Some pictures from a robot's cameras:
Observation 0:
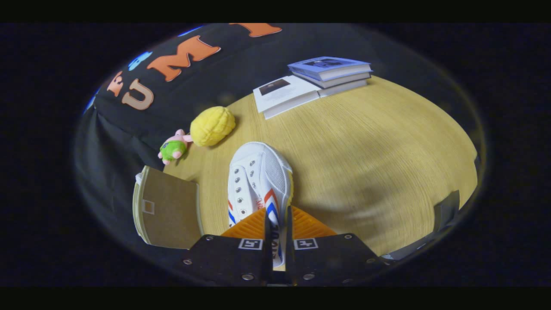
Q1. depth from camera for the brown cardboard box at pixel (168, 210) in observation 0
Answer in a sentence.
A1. That's 0.23 metres.

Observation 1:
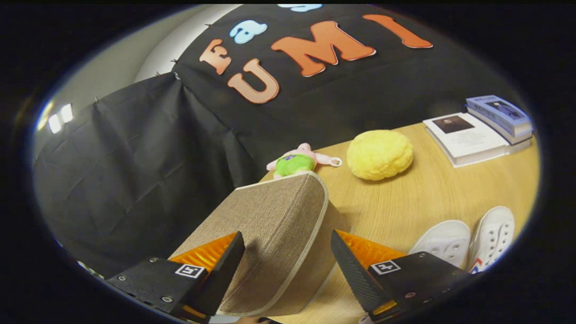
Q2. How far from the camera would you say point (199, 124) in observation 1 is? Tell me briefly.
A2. Roughly 0.99 metres.

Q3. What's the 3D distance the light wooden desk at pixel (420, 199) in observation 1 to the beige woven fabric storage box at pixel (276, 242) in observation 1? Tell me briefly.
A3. About 0.27 metres.

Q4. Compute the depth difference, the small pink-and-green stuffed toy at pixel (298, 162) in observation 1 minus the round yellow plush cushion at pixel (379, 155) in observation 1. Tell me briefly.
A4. Close to 0.22 metres.

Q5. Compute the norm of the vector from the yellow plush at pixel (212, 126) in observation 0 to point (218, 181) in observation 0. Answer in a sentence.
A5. They're about 0.17 metres apart.

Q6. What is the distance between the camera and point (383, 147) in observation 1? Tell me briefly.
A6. 0.30 metres or so.

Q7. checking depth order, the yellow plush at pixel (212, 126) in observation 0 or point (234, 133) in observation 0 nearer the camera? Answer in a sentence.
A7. The yellow plush at pixel (212, 126) in observation 0 is nearer the lens.

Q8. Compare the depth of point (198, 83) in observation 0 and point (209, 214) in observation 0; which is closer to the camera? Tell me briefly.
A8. Should be point (209, 214) in observation 0.

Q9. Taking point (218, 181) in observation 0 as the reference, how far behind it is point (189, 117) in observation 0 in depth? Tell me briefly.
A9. Around 0.33 metres, I think.

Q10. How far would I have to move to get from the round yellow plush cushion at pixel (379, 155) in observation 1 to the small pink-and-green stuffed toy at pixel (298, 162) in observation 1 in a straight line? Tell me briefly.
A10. Best guess: 0.26 metres.

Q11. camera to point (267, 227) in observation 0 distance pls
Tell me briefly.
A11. Looks like 0.10 metres.

